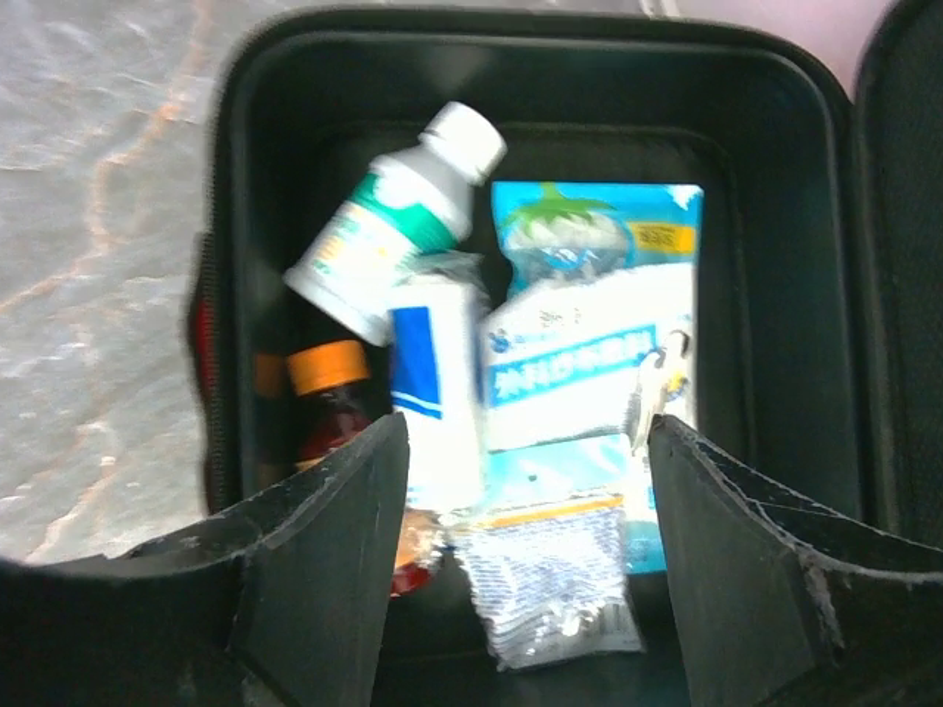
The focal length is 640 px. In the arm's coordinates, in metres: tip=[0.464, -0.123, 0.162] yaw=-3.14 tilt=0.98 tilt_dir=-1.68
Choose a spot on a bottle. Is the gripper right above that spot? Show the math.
Bottle: at (405, 214)
Where the gripper would land: (488, 421)
Error right in the image ~ -0.033 m
Error up in the image ~ 0.078 m
Image right, in the arm's axes = (cos(yaw), sin(yaw)) = (cos(-3.14), sin(-3.14)) = (-1.000, -0.002)
Image up, in the arm's axes = (-sin(yaw), cos(yaw)) = (0.002, -1.000)
Move = error right * image right + error up * image up = -0.033 * (-1.000, -0.002) + 0.078 * (0.002, -1.000) = (0.033, -0.078) m
Goal = tip + move = (0.464, -0.123) + (0.033, -0.078) = (0.497, -0.201) m
Distance to move = sqrt(0.033**2 + (-0.078)**2) = 0.085 m
Lined up (within 0.02 m)? 0.085 >= 0.02, so no
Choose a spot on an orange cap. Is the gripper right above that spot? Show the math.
Orange cap: at (327, 367)
Where the gripper would land: (488, 421)
Error right in the image ~ -0.062 m
Error up in the image ~ 0.020 m
Image right, in the arm's axes = (cos(yaw), sin(yaw)) = (cos(-3.14), sin(-3.14)) = (-1.000, -0.002)
Image up, in the arm's axes = (-sin(yaw), cos(yaw)) = (0.002, -1.000)
Move = error right * image right + error up * image up = -0.062 * (-1.000, -0.002) + 0.020 * (0.002, -1.000) = (0.062, -0.020) m
Goal = tip + move = (0.464, -0.123) + (0.062, -0.020) = (0.526, -0.143) m
Distance to move = sqrt(0.062**2 + (-0.020)**2) = 0.065 m
Lined up (within 0.02 m)? 0.065 >= 0.02, so no
